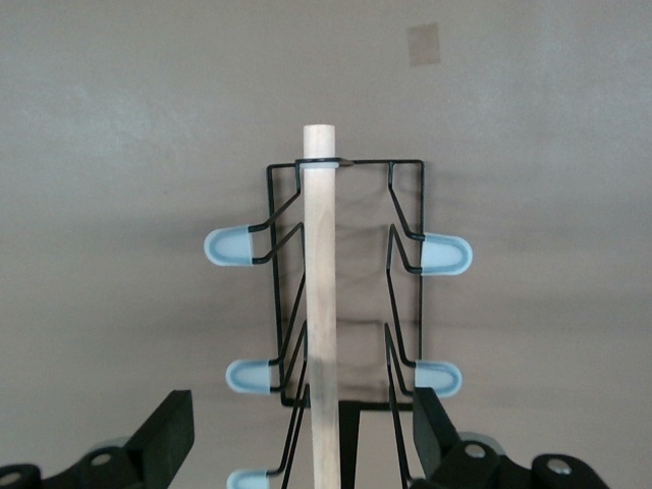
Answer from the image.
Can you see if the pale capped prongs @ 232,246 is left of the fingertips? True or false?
true
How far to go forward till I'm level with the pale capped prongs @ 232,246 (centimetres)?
The pale capped prongs @ 232,246: 3.6 centimetres.
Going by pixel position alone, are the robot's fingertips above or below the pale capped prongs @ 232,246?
In the photo, the robot's fingertips are below the pale capped prongs @ 232,246.
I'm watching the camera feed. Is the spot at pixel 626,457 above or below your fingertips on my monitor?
In the photo, the spot at pixel 626,457 is below the fingertips.
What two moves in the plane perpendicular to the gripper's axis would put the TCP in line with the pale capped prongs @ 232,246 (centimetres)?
Go 3.7 centimetres left and 6.1 centimetres up.
